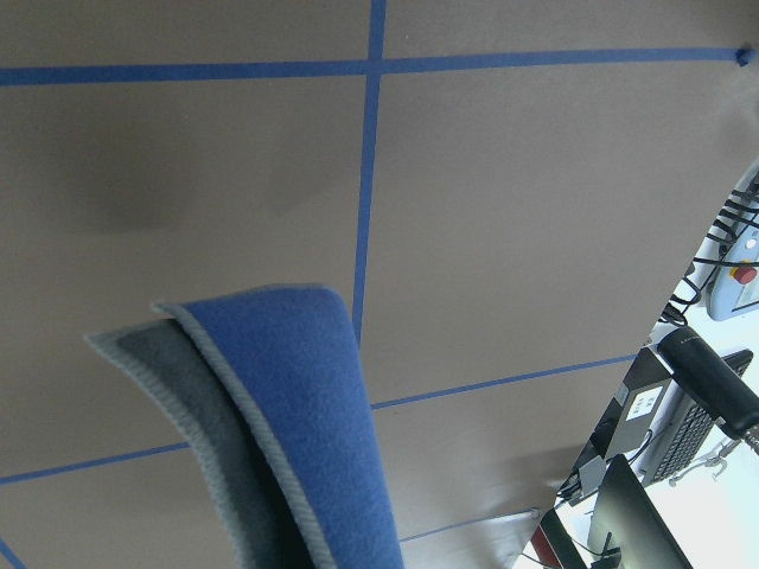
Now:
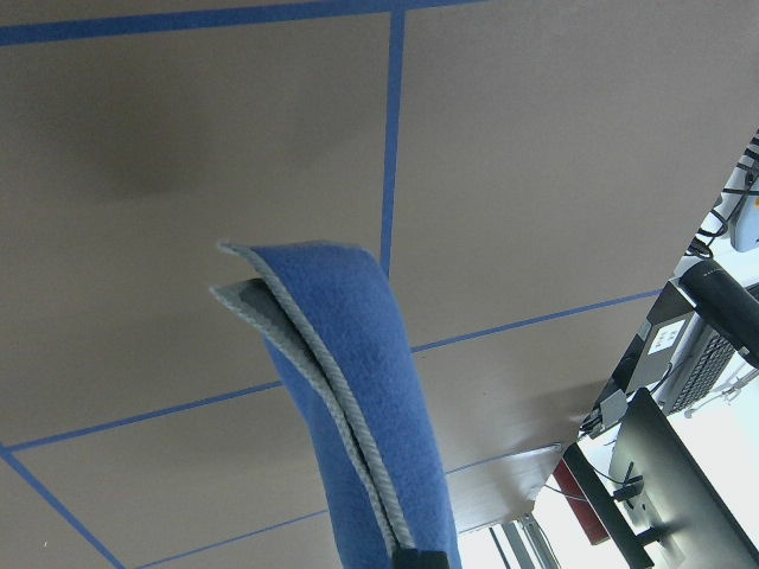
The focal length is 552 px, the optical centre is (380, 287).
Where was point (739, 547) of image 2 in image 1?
out of view
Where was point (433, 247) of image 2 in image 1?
[406, 300]
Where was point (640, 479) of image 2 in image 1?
[618, 551]
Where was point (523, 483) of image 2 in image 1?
[499, 550]
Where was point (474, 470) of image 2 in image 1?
[448, 534]
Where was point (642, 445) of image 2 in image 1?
[619, 514]
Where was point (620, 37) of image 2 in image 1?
[588, 109]
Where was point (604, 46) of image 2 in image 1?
[572, 117]
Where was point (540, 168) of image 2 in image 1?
[512, 229]
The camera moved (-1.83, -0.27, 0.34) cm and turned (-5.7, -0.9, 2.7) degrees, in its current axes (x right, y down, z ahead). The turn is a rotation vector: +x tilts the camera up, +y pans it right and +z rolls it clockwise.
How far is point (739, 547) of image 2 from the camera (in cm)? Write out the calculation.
In image 1: out of view, so can't triangulate
Estimated depth ~ 75.2 cm
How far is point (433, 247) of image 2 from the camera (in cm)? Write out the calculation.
In image 1: (406, 300)
Lens distortion: small
Corrected for the turn = (406, 300) rotated by (5.7, 0.9, -2.7) degrees = (414, 244)
Disparity in x = 414 - 433 = -19 px
Pixels from centre = 414 - 380 = 34 px
Depth = (focal length * move right - pixels from centre * move ahead) / disparity = (552 * (-1.83) - 34 * 0.34) / (-19) = (-1010.16 - 11.56) / (-19) = -1021.72 / (-19) = 53.8 cm
